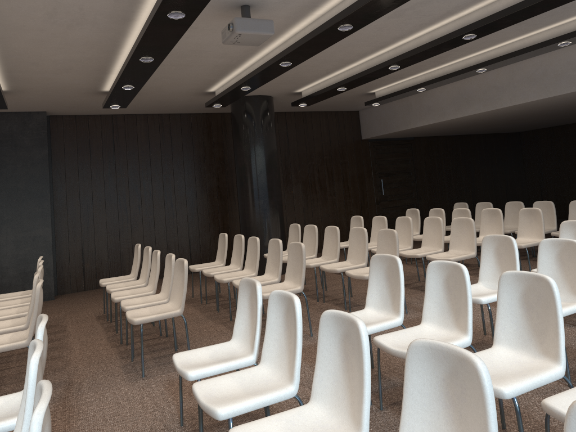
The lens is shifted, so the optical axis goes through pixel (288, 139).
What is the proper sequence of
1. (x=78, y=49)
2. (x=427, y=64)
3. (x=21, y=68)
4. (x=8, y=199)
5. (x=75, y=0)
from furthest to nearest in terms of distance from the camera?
(x=8, y=199) > (x=427, y=64) > (x=21, y=68) > (x=78, y=49) > (x=75, y=0)

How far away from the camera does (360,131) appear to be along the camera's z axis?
11725 millimetres

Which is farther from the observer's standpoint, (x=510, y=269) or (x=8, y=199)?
(x=8, y=199)

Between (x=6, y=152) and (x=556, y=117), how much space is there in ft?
35.3

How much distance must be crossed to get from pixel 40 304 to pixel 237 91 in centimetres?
394

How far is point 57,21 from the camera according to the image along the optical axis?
4452 mm

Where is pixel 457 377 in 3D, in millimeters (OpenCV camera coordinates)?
(561, 787, 1631)

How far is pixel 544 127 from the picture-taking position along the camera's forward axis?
13.2 metres

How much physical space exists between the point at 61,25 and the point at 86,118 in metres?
4.85

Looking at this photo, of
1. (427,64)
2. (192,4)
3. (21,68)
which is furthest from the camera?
(427,64)

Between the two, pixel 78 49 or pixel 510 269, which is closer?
pixel 510 269

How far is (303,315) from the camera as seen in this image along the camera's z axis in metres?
5.70

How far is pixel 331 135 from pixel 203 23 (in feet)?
22.4

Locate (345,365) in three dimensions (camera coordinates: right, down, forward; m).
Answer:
(0.25, 1.00, 2.18)

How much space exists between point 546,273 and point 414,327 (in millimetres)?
1318

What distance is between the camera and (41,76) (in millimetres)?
6234

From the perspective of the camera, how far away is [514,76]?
7.87 m

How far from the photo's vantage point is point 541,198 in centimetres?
1358

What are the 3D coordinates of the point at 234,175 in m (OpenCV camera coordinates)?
(-1.11, 0.74, 10.19)

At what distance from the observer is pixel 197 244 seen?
9680 millimetres

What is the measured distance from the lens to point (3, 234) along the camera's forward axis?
7933 mm

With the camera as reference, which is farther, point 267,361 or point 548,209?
point 548,209

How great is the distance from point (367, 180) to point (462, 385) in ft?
33.2
